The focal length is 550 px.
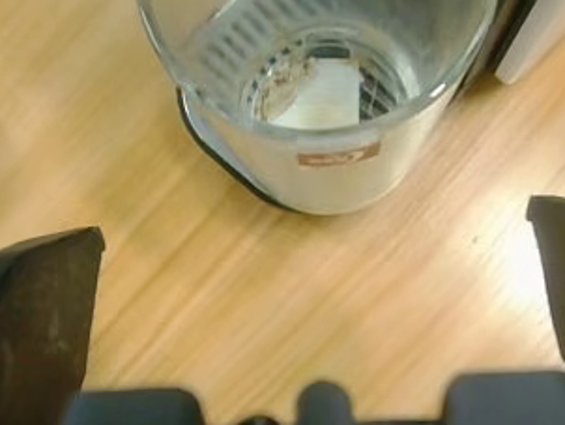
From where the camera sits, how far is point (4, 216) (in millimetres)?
226

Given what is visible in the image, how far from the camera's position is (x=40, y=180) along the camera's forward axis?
0.748ft

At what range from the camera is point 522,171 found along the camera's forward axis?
0.213m

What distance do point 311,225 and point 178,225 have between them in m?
0.052

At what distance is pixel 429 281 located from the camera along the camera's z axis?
20.6 centimetres

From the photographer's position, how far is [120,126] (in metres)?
0.230

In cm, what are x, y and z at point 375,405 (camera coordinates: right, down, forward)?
(3.4, 7.1, 19.8)

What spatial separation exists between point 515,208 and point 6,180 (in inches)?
7.87

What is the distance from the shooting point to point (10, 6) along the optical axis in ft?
0.806

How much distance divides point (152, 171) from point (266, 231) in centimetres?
5.1

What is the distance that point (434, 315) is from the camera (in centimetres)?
20.3

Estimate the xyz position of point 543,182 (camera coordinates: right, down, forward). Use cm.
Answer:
(10.0, -1.1, 21.1)

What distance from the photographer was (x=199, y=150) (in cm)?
22.5

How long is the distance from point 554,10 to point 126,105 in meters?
0.158

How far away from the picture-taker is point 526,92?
0.720 feet

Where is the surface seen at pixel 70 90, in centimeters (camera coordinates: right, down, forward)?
(-8.5, -4.8, 23.5)

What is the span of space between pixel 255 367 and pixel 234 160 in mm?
77

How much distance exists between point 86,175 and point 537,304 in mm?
181
